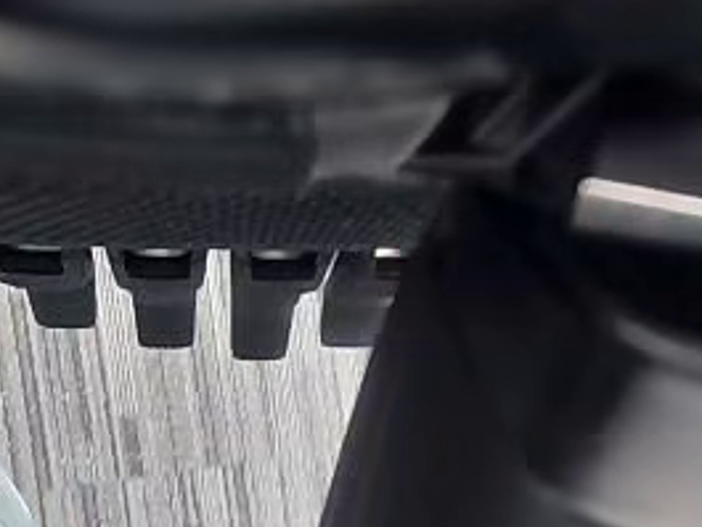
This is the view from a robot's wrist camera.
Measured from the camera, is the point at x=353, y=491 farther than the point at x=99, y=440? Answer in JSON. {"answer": false}
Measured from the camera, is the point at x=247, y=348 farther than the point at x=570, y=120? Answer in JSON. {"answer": true}
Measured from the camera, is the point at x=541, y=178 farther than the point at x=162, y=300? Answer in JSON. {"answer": false}
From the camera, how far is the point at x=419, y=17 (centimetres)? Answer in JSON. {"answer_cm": 4.8}
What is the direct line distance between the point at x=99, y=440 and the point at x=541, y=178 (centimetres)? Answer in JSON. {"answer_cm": 56.0}
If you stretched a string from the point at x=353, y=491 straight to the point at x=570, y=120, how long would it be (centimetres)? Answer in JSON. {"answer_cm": 2.9}
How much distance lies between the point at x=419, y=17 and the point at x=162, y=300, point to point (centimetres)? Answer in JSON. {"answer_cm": 9.6}
